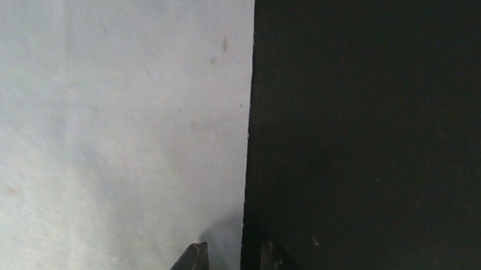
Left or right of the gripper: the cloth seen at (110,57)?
Confirmed: left.
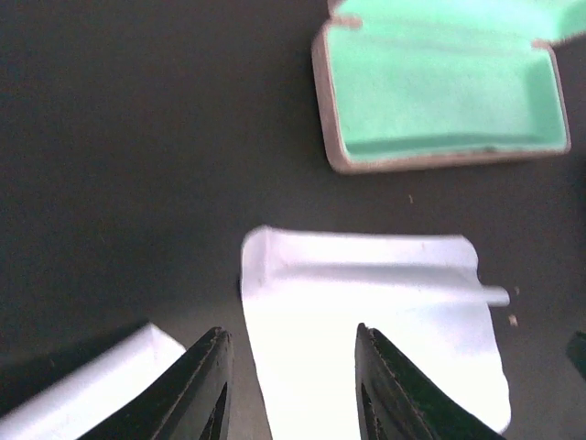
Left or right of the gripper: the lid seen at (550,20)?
Confirmed: right.
